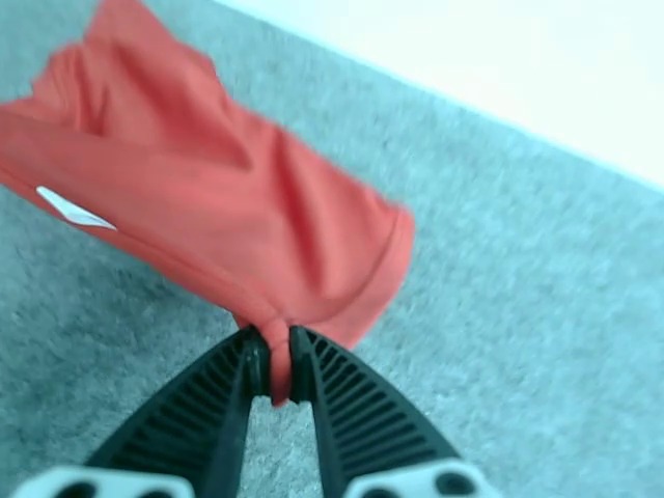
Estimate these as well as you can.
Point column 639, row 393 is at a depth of 319 millimetres.
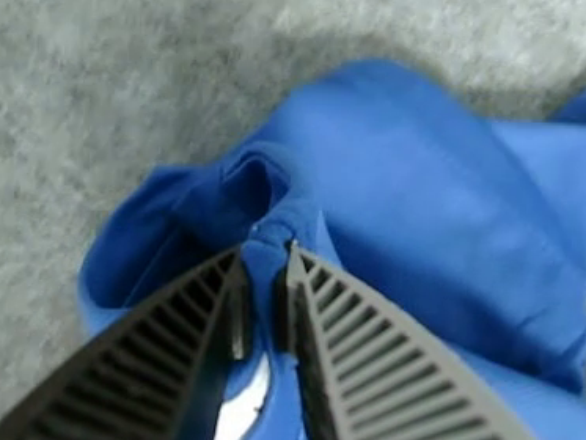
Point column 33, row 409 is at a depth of 89 millimetres.
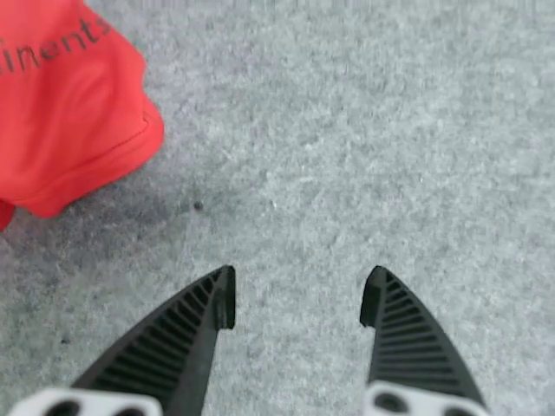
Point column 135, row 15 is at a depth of 253 millimetres.
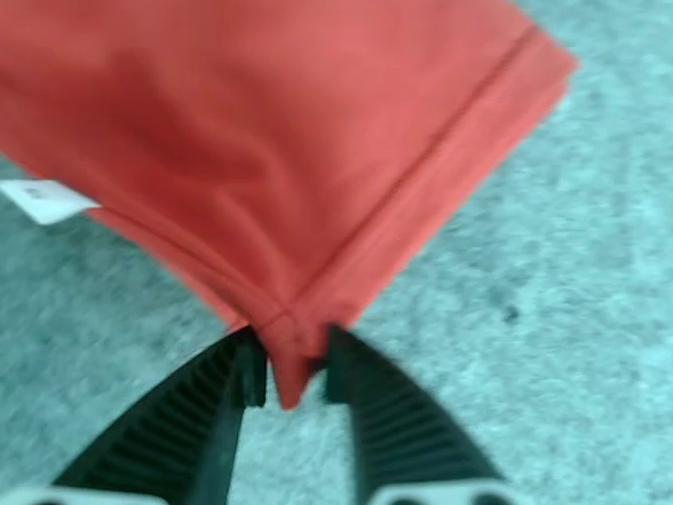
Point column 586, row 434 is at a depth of 179 millimetres.
